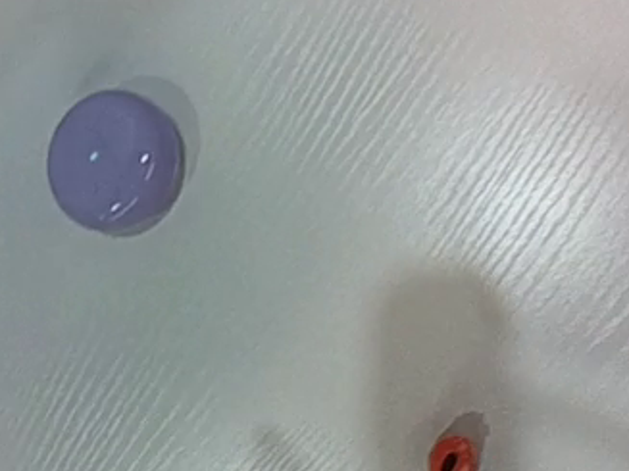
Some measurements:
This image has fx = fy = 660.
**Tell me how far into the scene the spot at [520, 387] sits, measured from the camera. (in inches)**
7.4

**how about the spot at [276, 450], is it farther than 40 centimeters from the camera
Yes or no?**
no

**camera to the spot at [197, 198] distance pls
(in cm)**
21.9

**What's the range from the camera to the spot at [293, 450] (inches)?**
8.1

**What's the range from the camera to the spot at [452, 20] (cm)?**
19.9

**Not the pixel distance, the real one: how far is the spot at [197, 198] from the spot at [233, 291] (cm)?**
3.4

